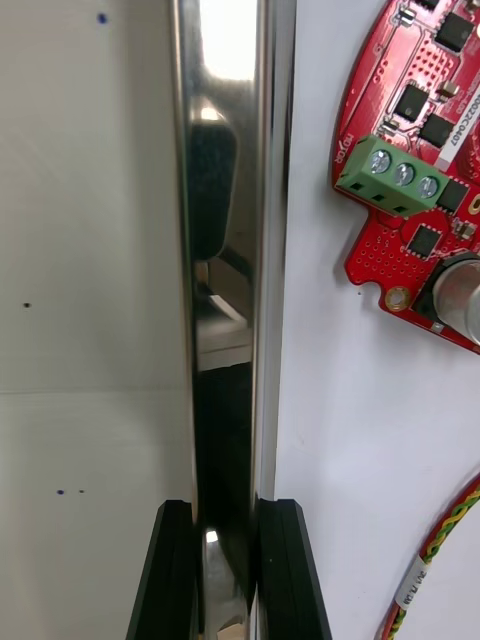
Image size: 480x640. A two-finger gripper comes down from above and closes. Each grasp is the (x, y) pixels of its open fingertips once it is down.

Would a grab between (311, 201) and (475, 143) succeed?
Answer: No

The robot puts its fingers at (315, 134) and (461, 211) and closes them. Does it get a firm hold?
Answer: Yes

